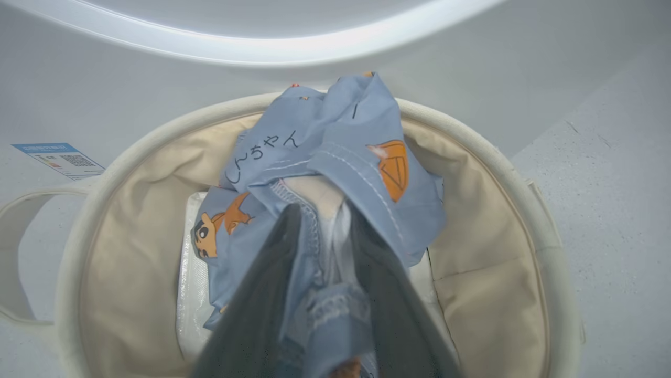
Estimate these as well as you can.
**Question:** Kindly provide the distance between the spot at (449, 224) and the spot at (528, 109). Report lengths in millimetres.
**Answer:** 139

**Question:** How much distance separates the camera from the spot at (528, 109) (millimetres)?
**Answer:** 242

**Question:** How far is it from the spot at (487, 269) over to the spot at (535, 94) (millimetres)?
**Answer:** 161

